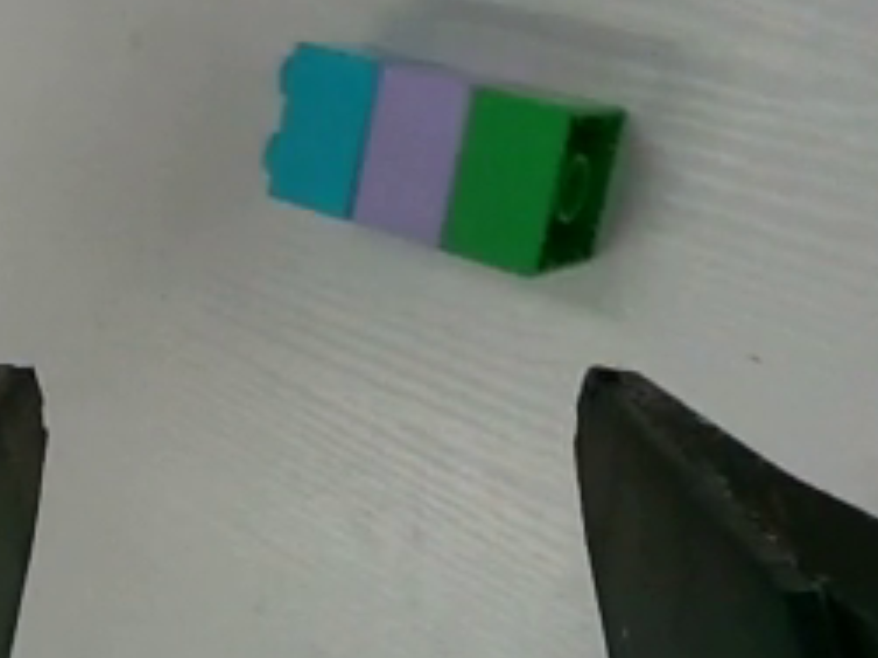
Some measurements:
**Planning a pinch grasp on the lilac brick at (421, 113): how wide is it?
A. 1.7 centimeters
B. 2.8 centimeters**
A

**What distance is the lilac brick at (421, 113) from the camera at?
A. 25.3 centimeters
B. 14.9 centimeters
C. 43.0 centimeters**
A

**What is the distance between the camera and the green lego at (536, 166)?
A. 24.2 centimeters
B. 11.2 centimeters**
A

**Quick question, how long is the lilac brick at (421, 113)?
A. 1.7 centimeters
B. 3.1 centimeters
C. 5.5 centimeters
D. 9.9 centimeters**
B

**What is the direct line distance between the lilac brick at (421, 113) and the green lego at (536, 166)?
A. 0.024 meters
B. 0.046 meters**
A

